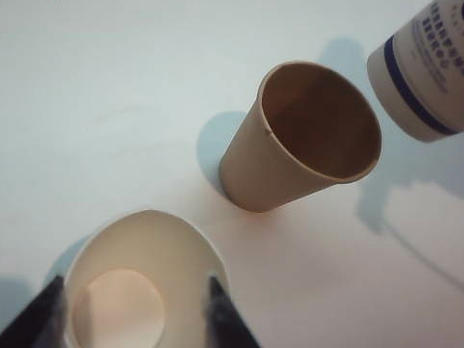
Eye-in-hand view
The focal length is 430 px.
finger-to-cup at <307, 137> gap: 0.226 metres
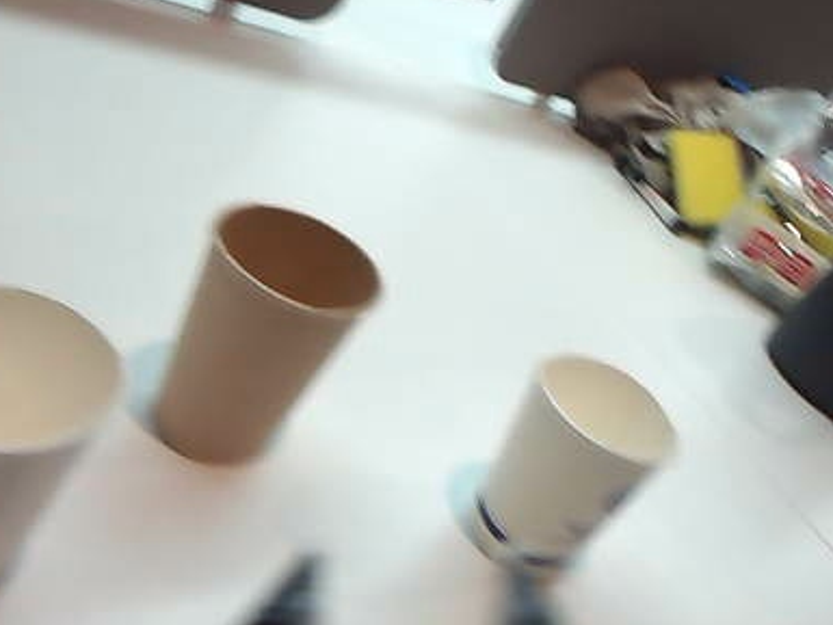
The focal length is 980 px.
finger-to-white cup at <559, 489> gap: 0.336 metres
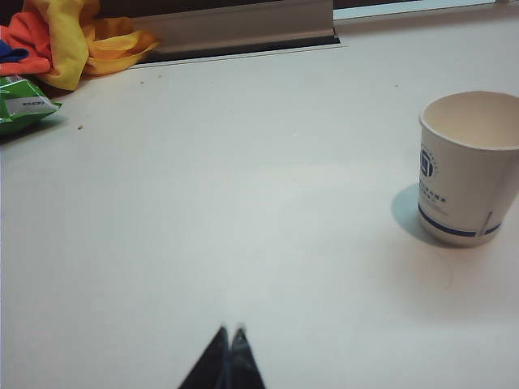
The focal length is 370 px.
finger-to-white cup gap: 0.172 metres
